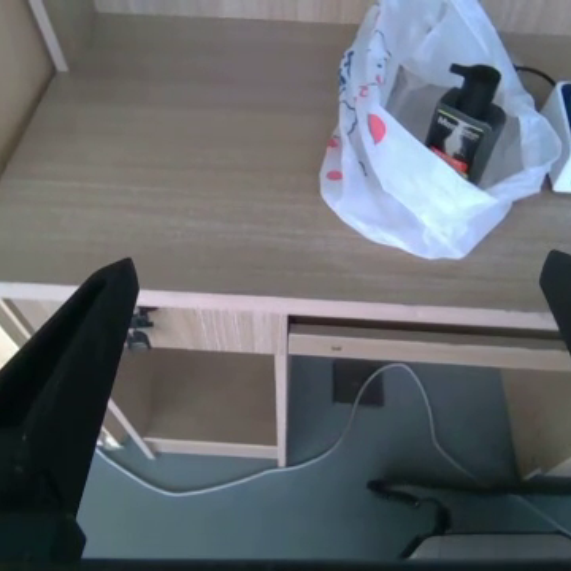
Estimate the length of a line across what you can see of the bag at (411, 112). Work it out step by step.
Real size: about 22.9 cm
Opposite edges: (352, 46), (503, 216)
Apparent size = sqrt((503 - 352)^2 + (216 - 46)^2) = 227 px
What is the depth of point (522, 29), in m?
0.72
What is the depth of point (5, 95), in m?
0.58
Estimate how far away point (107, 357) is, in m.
0.11
